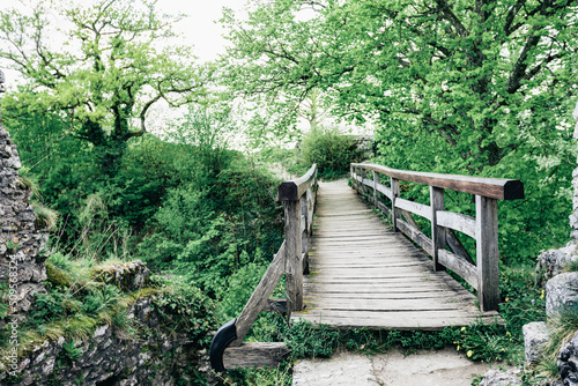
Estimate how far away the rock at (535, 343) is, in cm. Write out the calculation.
Edges: (532, 321), (536, 361)
Actual size ≈ 24.5 cm
Size in the image = sqrt((536 - 532)^2 + (361 - 321)^2) = 40 px
Focal length ≈ 340 px
Distance from the camera = focal length * actual size / size in the image = 340 * 24.5 / 40 = 208.2 cm
